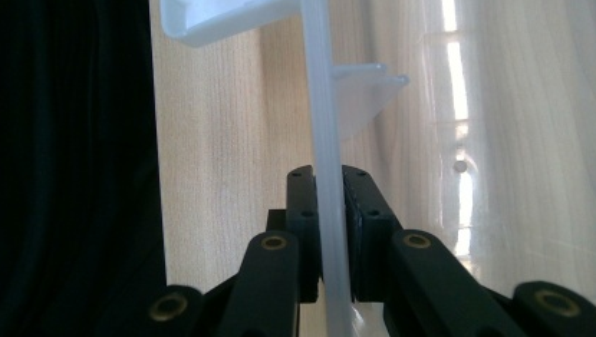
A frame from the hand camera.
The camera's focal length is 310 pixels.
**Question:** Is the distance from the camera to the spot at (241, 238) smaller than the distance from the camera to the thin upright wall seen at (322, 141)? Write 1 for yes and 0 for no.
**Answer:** 0

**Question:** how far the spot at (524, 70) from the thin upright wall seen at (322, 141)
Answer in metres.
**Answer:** 0.157 metres

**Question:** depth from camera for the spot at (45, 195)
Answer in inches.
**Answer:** 6.6 inches

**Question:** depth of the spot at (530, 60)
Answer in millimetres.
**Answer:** 160 millimetres

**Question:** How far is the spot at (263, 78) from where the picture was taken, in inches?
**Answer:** 6.5 inches

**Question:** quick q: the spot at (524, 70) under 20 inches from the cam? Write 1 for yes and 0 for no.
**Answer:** 1

